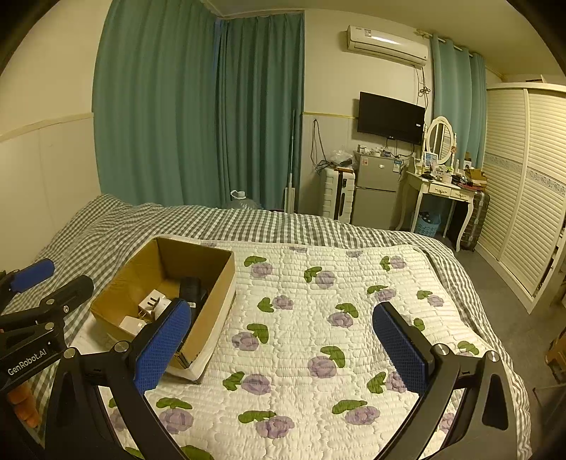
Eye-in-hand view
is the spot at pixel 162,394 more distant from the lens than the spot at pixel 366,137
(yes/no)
No
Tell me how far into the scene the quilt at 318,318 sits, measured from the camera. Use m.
0.40 m
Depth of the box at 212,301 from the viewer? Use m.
0.29 m
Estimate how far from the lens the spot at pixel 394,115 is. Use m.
1.73 m
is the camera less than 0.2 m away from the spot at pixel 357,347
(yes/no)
No
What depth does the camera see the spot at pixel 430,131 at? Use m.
1.68 m
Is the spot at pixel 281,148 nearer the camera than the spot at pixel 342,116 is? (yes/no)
No
